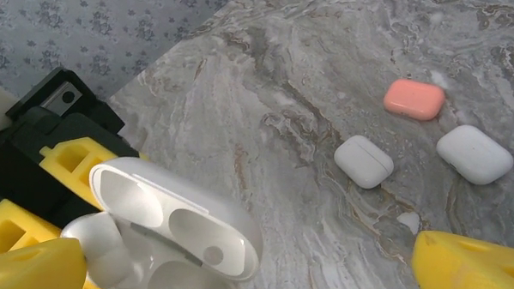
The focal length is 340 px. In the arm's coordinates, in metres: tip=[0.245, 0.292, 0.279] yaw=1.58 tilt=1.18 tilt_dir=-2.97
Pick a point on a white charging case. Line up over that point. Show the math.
White charging case: at (170, 247)
Where the gripper would land: (248, 250)
Offset right in the image ≈ -0.025 m
Offset up in the image ≈ 0.003 m
Image right, in the arm's axes = (cos(yaw), sin(yaw)) = (cos(1.58), sin(1.58)) = (-0.009, 1.000)
Image up, in the arm's axes = (-sin(yaw), cos(yaw)) = (-1.000, -0.009)
Move = offset right · image right + offset up · image up = -0.025 · (-0.009, 1.000) + 0.003 · (-1.000, -0.009) = (-0.003, -0.025) m
Target = tip + move = (0.245, 0.292) + (-0.003, -0.025) = (0.242, 0.267) m
Distance to move = √((-0.003)² + (-0.025)²) = 0.025 m
Lined up already (within 0.02 m)? 0.025 ≥ 0.02, so no
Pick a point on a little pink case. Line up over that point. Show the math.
Little pink case: at (410, 98)
Where the gripper would land: (248, 250)
Offset right in the image ≈ 0.110 m
Offset up in the image ≈ 0.230 m
Image right, in the arm's axes = (cos(yaw), sin(yaw)) = (cos(1.58), sin(1.58)) = (-0.009, 1.000)
Image up, in the arm's axes = (-sin(yaw), cos(yaw)) = (-1.000, -0.009)
Move = offset right · image right + offset up · image up = 0.110 · (-0.009, 1.000) + 0.230 · (-1.000, -0.009) = (-0.231, 0.108) m
Target = tip + move = (0.245, 0.292) + (-0.231, 0.108) = (0.014, 0.400) m
Distance to move = √((-0.231)² + 0.108²) = 0.255 m
Lined up already (within 0.02 m)? 0.255 ≥ 0.02, so no
